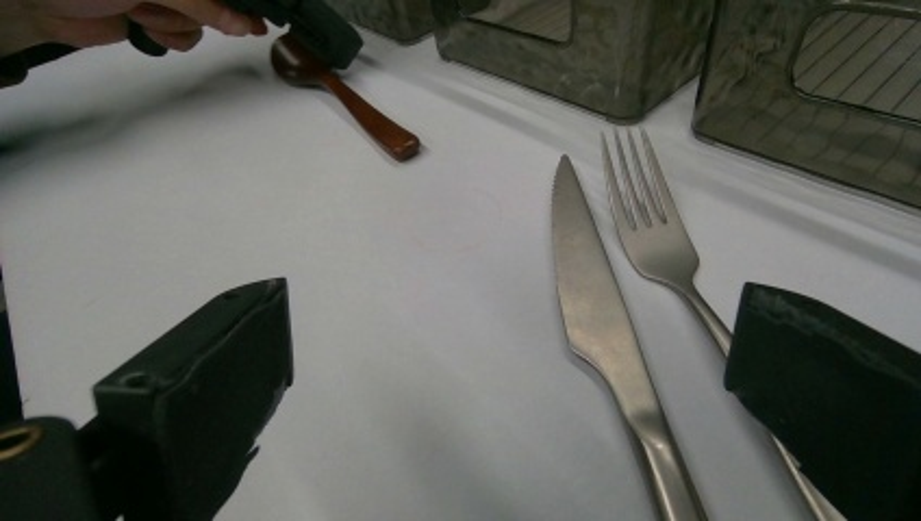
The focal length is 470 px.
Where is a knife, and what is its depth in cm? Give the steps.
Position in the image: (596, 320)
Endpoints: (580, 358), (635, 337)
Span in the image = √((635 - 580)² + (358 - 337)²) = 59 px
Physical span ≈ 1.9 cm
Depth = focal length · physical span / span in the image = 470 · 1.9 / 59 = 15.1 cm
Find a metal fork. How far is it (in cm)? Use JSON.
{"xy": [657, 244], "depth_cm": 17.7}
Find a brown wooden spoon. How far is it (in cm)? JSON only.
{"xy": [298, 68], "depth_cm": 30.8}
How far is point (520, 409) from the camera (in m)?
0.140
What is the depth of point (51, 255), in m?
0.237
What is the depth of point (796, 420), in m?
0.074
